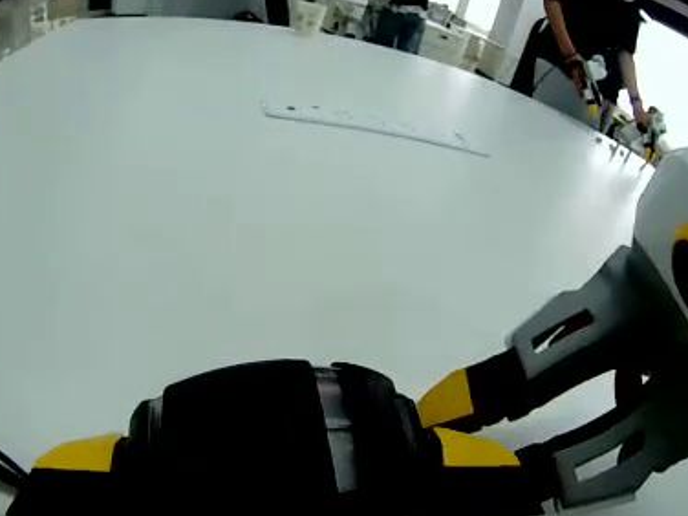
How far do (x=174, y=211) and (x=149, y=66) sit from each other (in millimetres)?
346

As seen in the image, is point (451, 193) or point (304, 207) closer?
point (304, 207)

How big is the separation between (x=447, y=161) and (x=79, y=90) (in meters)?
0.446

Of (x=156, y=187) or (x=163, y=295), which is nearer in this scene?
(x=163, y=295)

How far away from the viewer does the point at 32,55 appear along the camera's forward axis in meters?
0.430

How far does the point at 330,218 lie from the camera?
28.1cm

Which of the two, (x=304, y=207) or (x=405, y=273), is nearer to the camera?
(x=405, y=273)

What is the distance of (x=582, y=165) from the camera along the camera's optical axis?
682mm

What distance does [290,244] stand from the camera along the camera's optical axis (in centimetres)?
24.8

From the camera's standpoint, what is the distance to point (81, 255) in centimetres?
19.0

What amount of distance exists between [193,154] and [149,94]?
156mm

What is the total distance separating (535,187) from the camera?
46.7 cm

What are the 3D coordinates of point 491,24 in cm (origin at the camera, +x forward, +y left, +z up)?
(527.3, -259.5, 382.3)

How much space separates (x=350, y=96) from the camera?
51.1 centimetres

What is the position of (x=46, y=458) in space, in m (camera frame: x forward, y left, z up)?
(0.069, 0.076, -0.054)

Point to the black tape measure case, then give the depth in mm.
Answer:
(266, 463), 69 mm

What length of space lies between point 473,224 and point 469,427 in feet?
0.750

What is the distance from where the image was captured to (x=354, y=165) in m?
0.353
